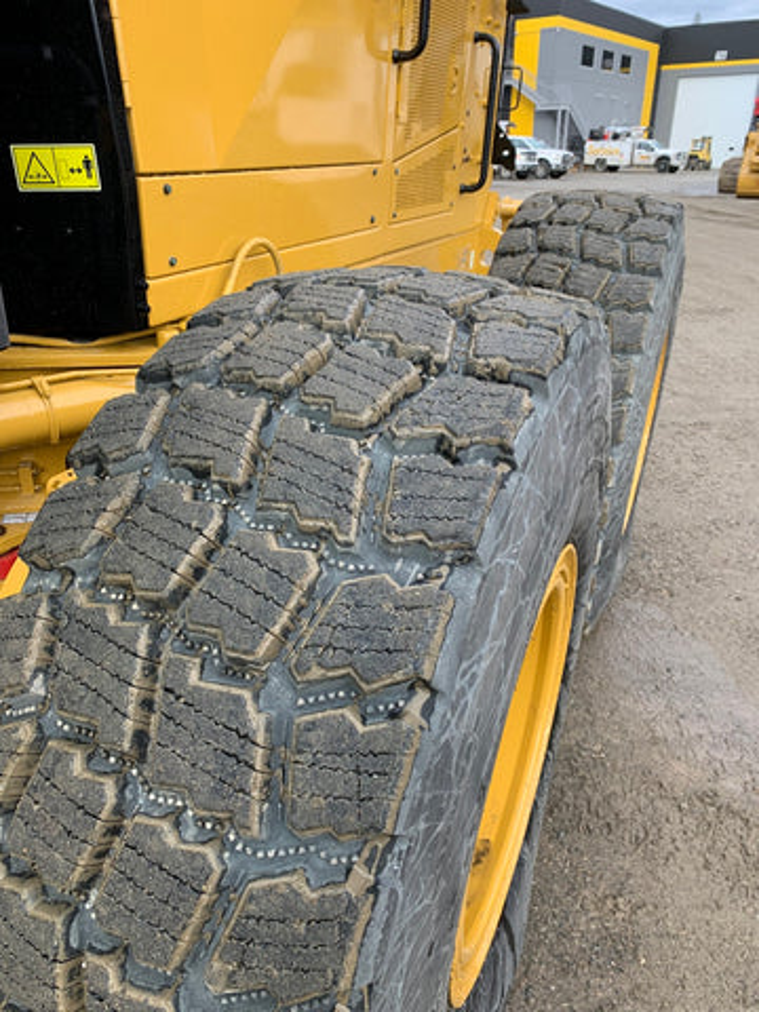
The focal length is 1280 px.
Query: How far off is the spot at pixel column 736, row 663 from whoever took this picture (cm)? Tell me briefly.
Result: Around 349 centimeters.
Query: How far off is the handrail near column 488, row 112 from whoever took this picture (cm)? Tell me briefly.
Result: Around 405 centimeters.
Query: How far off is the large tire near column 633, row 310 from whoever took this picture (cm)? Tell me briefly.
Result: Around 341 centimeters.
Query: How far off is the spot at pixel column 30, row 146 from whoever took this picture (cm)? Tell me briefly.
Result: Around 261 centimeters.
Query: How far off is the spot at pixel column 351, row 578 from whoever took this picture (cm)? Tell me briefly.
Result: Around 207 centimeters.
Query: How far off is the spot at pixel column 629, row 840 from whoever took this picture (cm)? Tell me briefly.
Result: Around 292 centimeters.
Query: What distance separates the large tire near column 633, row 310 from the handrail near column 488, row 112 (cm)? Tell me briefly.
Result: Around 101 centimeters.
